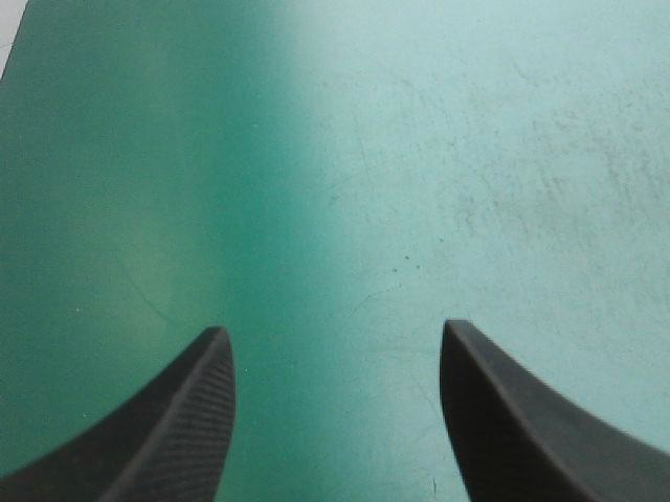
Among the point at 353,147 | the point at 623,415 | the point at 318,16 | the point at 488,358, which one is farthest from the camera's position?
the point at 318,16

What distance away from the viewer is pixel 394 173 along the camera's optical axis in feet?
1.382

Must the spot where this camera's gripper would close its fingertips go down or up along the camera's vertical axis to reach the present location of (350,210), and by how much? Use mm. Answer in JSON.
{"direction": "up", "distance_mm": 43}

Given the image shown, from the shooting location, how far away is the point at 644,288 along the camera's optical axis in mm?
348

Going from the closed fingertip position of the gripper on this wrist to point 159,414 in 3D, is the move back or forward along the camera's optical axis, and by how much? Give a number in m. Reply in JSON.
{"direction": "back", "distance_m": 0.039}

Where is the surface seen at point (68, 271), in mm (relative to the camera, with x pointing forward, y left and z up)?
(403, 202, -36)

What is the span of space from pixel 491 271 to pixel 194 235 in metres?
0.226

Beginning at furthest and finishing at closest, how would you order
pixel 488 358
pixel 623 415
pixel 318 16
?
pixel 318 16, pixel 623 415, pixel 488 358

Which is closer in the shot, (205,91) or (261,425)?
(261,425)

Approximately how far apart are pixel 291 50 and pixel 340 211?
7.80 inches

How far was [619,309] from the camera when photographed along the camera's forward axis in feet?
1.125

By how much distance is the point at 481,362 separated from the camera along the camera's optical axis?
0.095 metres

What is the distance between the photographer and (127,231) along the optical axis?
41.7 cm

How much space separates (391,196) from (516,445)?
339 millimetres

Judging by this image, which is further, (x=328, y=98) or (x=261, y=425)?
(x=328, y=98)

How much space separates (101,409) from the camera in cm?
34.2

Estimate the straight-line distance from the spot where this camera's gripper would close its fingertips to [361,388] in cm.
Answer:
22.6

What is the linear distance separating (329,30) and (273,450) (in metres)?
0.392

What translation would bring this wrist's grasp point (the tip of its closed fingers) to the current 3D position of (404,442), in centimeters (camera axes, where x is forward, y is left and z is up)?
(19.4, -4.3, -10.0)

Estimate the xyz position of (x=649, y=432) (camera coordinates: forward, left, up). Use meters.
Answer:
(0.303, -0.184, -0.120)

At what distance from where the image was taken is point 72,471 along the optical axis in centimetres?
6.7

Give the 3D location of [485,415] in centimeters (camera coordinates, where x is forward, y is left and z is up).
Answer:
(9.0, -2.7, -3.3)

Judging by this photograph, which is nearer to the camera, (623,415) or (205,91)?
(623,415)

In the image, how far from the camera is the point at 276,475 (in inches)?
12.24

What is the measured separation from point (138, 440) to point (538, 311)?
321mm

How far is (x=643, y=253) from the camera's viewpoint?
1.186 ft

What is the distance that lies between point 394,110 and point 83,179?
0.910 ft
